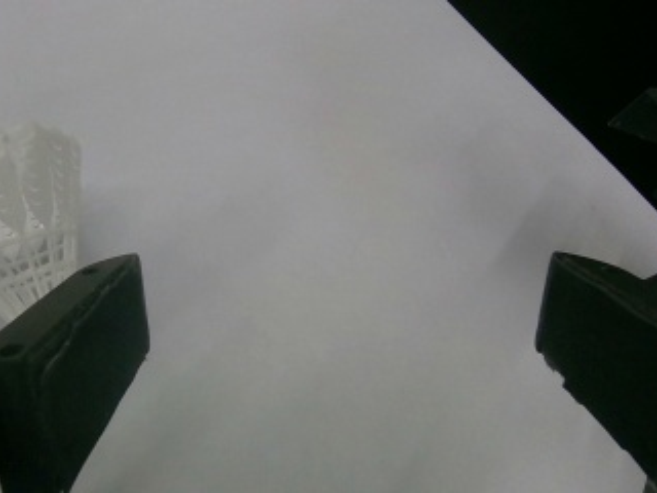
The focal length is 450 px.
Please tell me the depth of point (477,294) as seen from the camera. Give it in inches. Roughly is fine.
11 in

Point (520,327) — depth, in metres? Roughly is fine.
0.27 m

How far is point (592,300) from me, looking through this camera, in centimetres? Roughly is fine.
8 cm

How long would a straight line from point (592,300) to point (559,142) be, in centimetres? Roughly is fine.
38 cm

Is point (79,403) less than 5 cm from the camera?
no

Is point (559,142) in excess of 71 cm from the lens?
no

